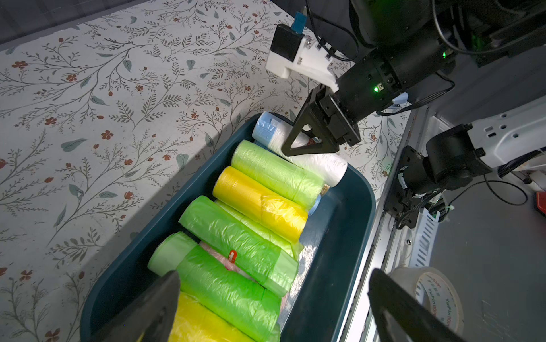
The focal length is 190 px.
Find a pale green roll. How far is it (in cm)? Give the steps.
Pixel: (274, 171)
Edges: (235, 149), (317, 195)
Apparent span = √((317 - 235)² + (195 - 149)²) = 94 px
Physical span ≈ 13.0 cm
Distance = focal length · physical span / apparent span = 190 · 13.0 / 94 = 26.3 cm
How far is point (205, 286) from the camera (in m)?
0.198
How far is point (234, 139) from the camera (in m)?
0.294
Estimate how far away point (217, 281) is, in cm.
20.3
